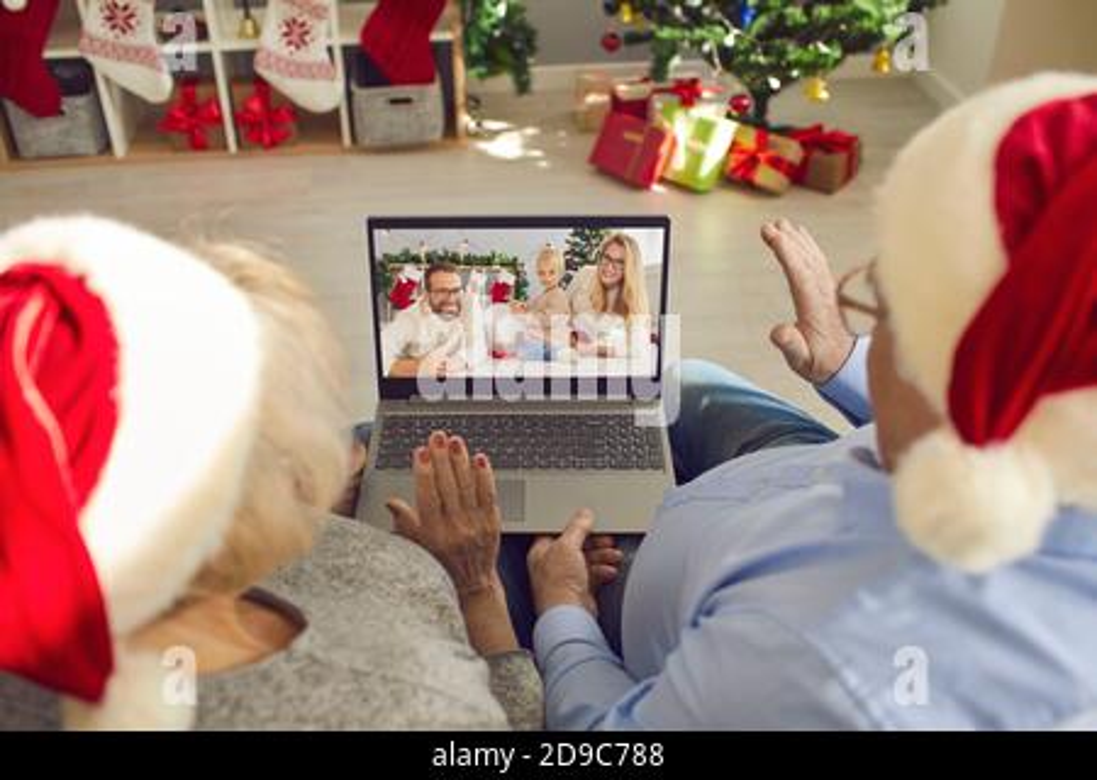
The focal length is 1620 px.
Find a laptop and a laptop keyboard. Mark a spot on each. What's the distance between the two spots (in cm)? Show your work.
Laptop: pixel (525, 361), depth ≈ 204.3 cm
Laptop keyboard: pixel (532, 439), depth ≈ 202.0 cm
Gap across the image ≈ 9.8 cm
Depth gap = 204.3 − 202.0 = 2.3 cm
Total distance = √(gap across the image² + depth gap²) = √(9.8² + 2.3²) = 10.1 cm
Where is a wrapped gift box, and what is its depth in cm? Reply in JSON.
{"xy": [695, 147], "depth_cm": 339.2}
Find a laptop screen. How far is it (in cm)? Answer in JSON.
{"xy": [518, 303], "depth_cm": 202.7}
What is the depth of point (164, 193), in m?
3.531
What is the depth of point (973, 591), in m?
1.388
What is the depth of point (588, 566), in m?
1.913
